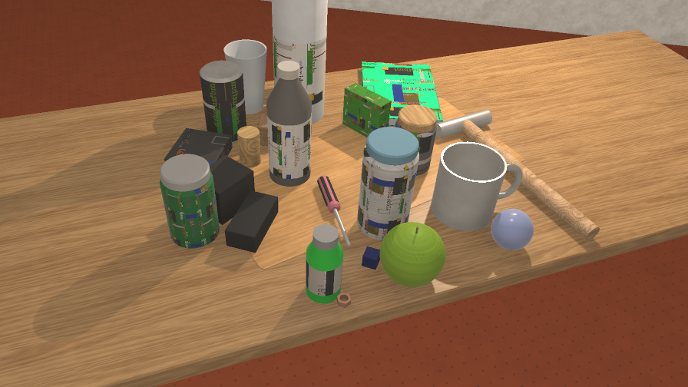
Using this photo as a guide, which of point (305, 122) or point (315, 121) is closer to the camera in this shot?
point (305, 122)

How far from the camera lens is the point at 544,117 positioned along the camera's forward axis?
3.497ft

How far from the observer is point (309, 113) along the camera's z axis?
2.668 feet

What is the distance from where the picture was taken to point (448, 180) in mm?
788

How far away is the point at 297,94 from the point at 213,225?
0.21m

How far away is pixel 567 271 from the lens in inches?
76.59

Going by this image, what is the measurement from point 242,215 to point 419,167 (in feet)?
0.95

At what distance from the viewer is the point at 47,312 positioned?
68.2 cm

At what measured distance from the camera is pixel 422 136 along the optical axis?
85.7 centimetres

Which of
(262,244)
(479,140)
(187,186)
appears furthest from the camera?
(479,140)

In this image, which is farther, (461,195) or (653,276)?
(653,276)

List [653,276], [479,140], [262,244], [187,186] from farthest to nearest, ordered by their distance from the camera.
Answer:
[653,276] → [479,140] → [262,244] → [187,186]

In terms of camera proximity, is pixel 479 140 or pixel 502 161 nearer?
pixel 502 161

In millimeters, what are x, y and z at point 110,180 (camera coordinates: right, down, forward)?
(-353, -20, 869)

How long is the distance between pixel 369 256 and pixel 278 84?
0.871 ft

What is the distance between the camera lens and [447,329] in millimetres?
1741

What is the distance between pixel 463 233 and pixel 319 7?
1.328ft

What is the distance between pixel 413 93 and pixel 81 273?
0.65 m

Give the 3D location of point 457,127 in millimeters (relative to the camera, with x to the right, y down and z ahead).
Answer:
(196, -115, 990)

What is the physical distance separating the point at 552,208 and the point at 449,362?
92.2 centimetres

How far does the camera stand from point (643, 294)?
74.24 inches

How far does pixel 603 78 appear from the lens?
3.912 feet

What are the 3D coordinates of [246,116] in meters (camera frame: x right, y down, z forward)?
(-0.172, -0.137, 1.018)
